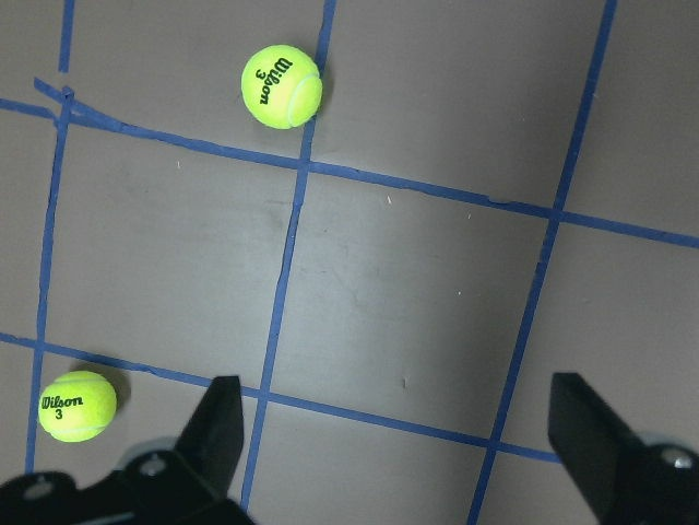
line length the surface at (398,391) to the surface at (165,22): 0.41 meters
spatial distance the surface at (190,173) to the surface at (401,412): 0.31 meters
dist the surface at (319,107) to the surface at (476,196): 0.17 meters
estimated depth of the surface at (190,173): 0.48 meters
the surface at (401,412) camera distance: 0.52 meters
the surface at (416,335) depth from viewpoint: 0.50 meters
